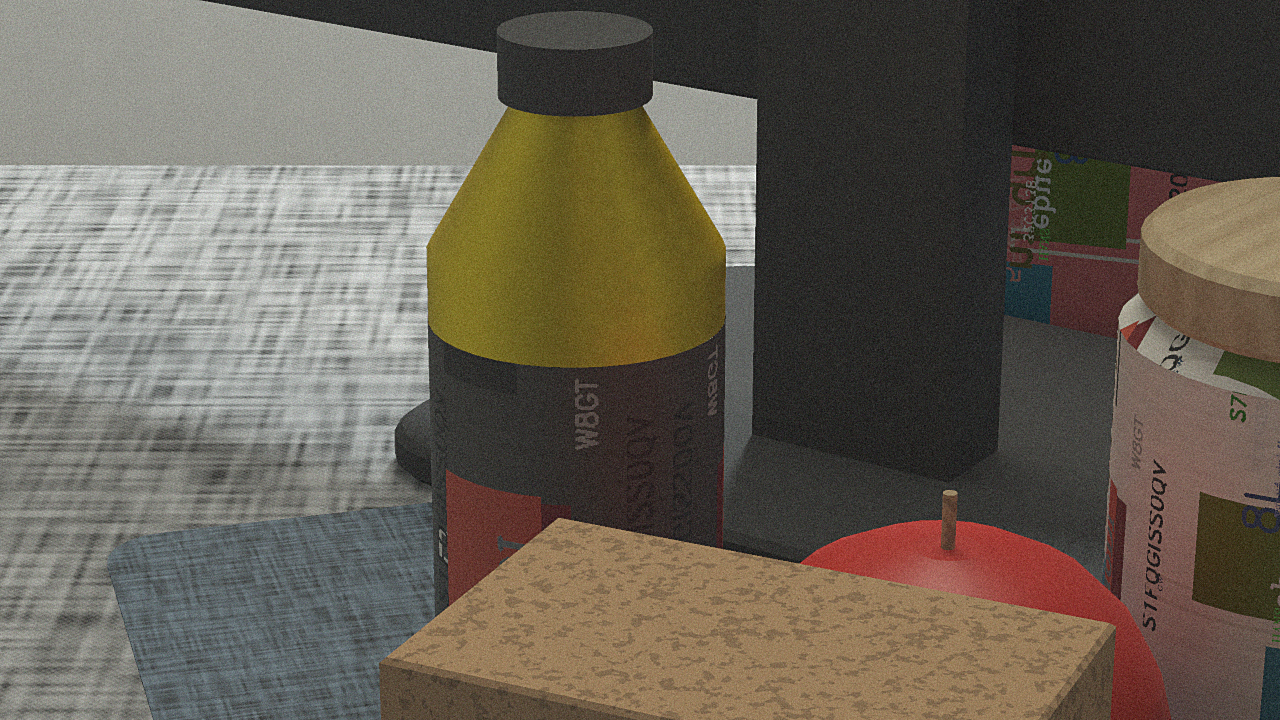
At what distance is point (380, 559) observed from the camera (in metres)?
0.687

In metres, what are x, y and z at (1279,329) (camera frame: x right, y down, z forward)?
(0.113, -0.005, 0.522)

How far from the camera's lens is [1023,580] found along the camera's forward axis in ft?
1.653

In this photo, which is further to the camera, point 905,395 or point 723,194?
point 723,194

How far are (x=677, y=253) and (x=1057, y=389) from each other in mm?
222

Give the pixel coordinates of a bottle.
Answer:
(573, 313)

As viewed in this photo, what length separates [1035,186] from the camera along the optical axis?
80.9 centimetres

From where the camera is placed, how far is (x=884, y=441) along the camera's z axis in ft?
2.334

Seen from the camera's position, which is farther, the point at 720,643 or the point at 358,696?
the point at 358,696

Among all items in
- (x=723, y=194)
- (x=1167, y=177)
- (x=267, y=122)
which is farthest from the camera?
(x=267, y=122)

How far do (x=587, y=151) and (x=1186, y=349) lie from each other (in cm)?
11.8

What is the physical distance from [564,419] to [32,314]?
32.4cm

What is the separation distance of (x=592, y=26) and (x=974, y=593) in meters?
0.143

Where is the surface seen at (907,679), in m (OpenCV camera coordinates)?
(0.038, 0.045, 0.416)

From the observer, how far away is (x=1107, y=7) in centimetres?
67.4

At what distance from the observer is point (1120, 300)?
0.811m

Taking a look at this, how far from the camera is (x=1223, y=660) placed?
1.786 ft

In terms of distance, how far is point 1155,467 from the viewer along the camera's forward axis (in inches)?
21.49
